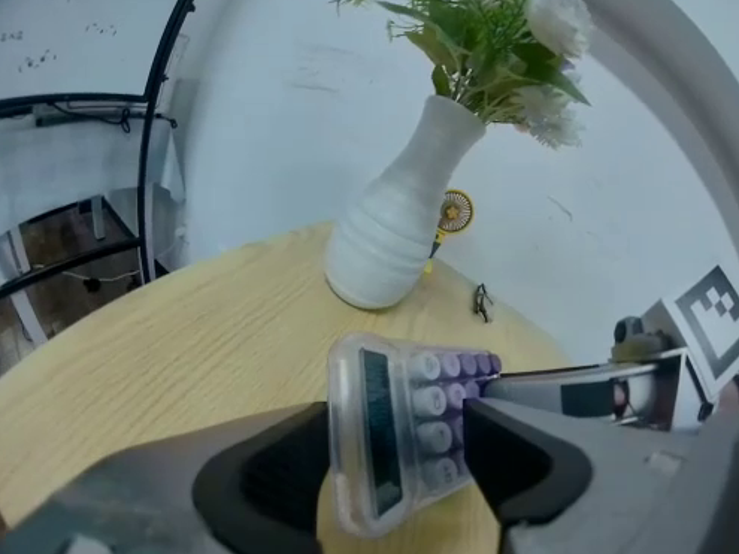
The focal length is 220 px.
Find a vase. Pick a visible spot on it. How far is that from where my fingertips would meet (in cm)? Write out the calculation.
Where the fingertips would meet: at (406, 388), depth ≈ 11.0 cm
Vase: at (379, 247), depth ≈ 18.0 cm
Ahead = object depth − fingertip depth = 18.0 − 11.0 = 7.0 cm
Right of the fingertips ≈ -1.7 cm
Down from the fingertips ≈ -8.4 cm
Distance = √(ahead² + right² + down²) = √(7.0² + (-1.7)² + (-8.4)²) = 11.1 cm
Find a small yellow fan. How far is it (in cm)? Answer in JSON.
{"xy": [456, 217], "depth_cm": 35.5}
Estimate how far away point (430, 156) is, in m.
0.159
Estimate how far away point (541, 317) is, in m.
0.475
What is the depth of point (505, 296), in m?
0.483
